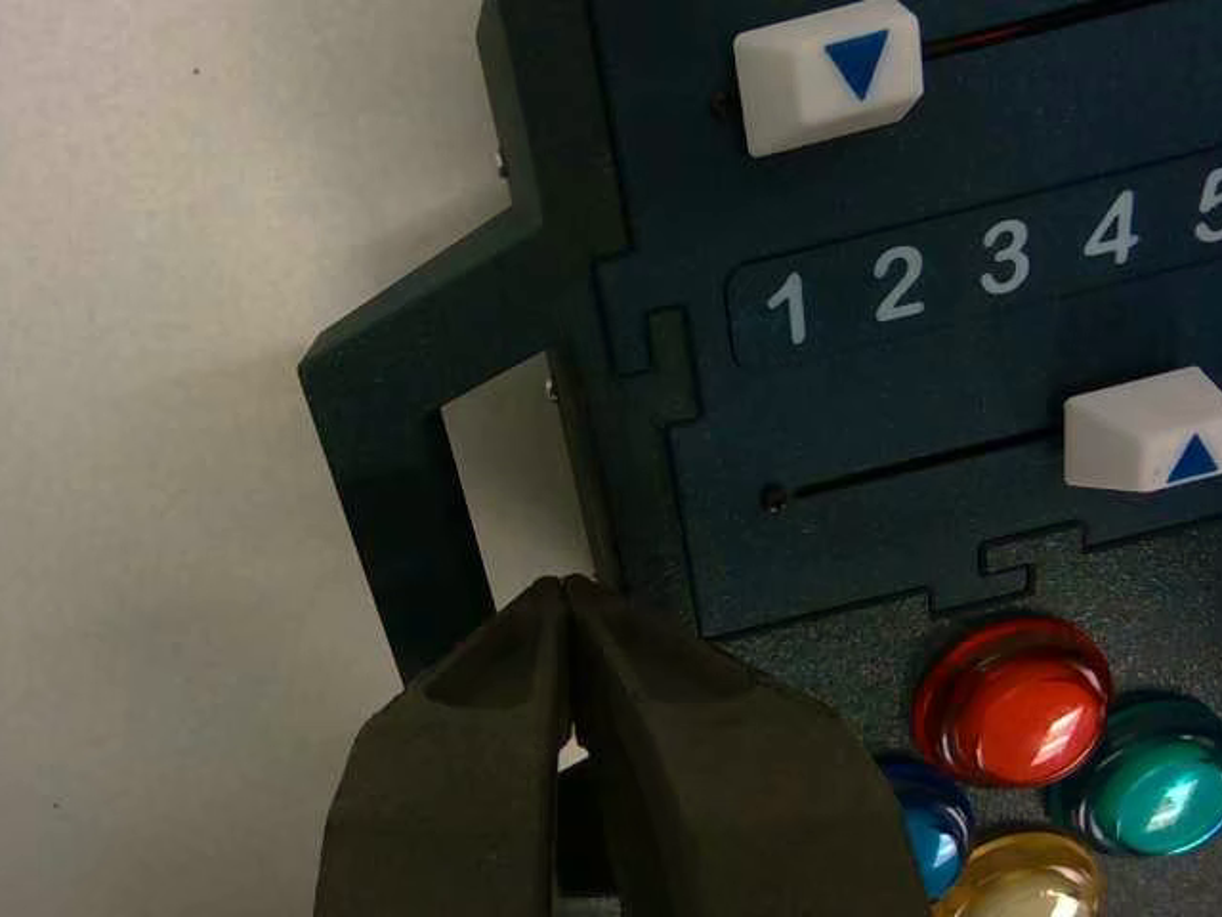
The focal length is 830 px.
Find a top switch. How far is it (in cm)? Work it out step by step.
Pixel: (829, 65)
Endpoints: (741, 97), (918, 51)
Apparent size = √((918 - 741)² + (97 - 51)²) = 183 px
True size ≈ 1.9 cm
Depth = focal length × true size / apparent size = 830 × 1.9 / 183 = 8.6 cm
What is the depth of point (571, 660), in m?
0.125
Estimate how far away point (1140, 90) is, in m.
0.102
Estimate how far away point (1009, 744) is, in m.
0.131
